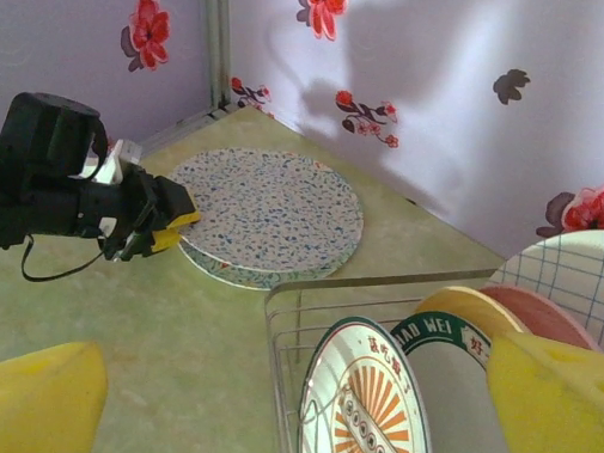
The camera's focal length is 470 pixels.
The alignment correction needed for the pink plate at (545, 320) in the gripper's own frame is 17.1 cm right and 14.5 cm down.
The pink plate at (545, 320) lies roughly 28.3 cm from the fingertips.
